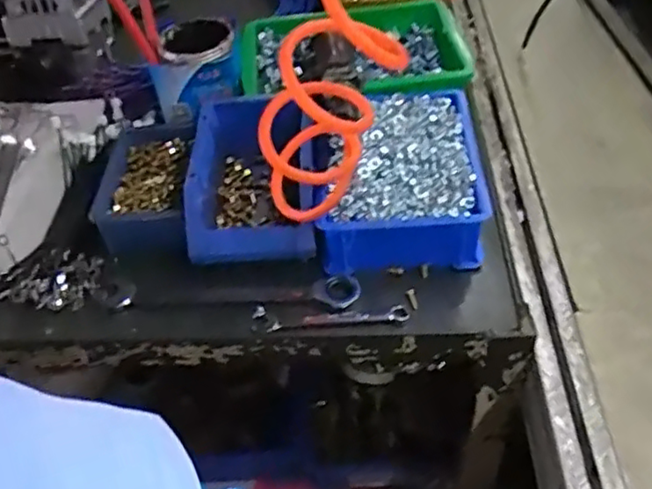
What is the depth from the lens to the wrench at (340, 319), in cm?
55.6
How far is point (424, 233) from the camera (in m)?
0.581
